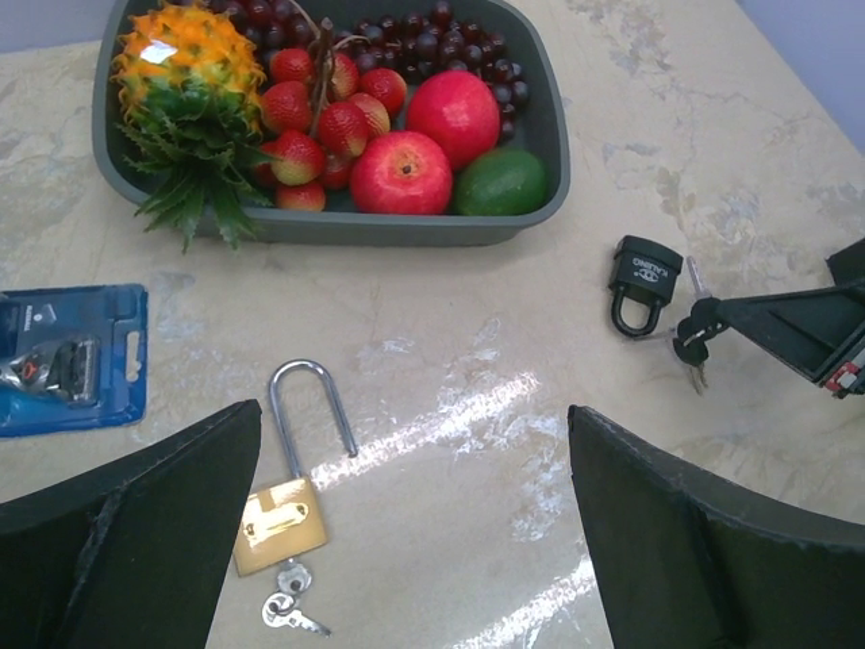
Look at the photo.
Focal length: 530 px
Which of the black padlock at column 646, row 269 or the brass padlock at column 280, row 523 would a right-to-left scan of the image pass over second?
the brass padlock
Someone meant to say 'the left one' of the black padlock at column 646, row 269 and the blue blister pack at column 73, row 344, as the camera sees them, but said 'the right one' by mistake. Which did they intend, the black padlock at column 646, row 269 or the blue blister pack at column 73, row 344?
the blue blister pack
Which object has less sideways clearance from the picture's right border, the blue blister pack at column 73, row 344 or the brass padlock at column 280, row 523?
the brass padlock
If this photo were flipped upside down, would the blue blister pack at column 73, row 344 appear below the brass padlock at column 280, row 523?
yes
